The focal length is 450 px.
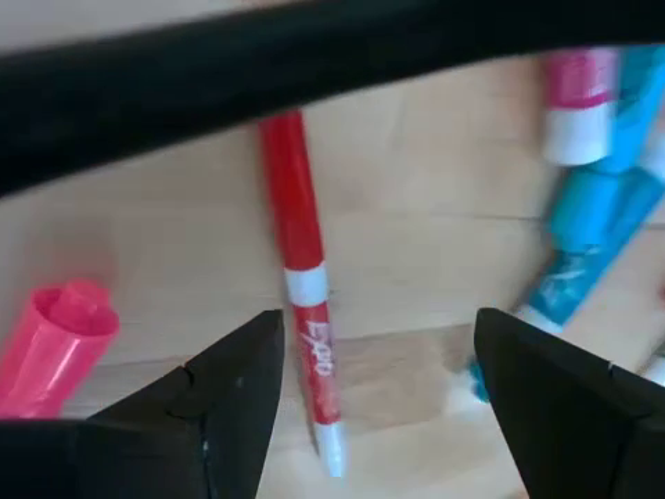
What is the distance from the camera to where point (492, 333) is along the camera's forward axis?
96 millimetres

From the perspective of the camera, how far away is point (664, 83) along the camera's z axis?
0.14 meters

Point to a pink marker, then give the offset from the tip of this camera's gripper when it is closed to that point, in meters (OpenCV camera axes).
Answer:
[43, 345], offset (-0.072, 0.000, -0.017)

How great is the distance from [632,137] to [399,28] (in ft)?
0.30

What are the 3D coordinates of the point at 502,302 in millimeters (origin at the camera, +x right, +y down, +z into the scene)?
(67, 21, 175)

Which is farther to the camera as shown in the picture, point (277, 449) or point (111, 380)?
point (277, 449)

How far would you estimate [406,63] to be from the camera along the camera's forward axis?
114mm

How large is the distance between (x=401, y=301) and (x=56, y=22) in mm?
116

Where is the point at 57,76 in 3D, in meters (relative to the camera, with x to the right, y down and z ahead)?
(-0.051, -0.032, 0.084)

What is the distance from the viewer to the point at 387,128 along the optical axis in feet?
0.40

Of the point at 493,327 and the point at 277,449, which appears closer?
the point at 493,327

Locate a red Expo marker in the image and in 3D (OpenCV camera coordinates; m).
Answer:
(311,312), at (-0.006, 0.018, 0.126)

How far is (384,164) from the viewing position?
0.12 metres

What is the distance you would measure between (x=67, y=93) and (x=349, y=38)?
0.199 ft

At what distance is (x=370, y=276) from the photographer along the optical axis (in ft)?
0.46

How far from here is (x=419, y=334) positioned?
0.16 m

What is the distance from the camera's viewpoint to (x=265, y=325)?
0.309ft

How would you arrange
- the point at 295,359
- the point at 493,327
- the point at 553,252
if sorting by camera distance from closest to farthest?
the point at 493,327 → the point at 295,359 → the point at 553,252

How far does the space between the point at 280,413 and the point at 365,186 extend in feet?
0.26
